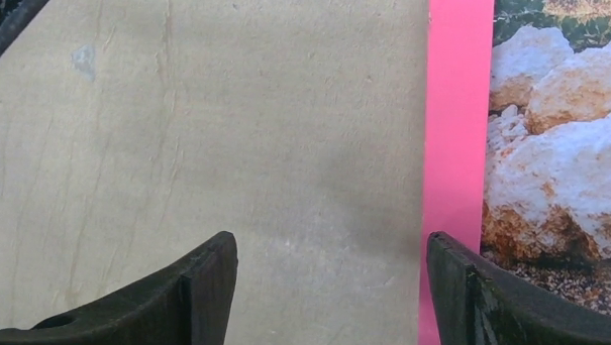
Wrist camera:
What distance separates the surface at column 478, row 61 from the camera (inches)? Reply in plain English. Looking through the camera, the surface at column 478, row 61 is about 6in away.
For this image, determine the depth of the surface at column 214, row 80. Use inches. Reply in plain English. From where the picture was taken, the surface at column 214, row 80 is about 8in away.
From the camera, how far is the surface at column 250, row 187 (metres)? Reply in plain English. The surface at column 250, row 187 lies at roughly 0.20m from the camera.
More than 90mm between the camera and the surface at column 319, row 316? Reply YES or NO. YES
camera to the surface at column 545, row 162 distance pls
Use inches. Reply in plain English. The camera is separated from the surface at column 545, row 162 by 6in.
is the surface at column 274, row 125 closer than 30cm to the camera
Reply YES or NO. YES
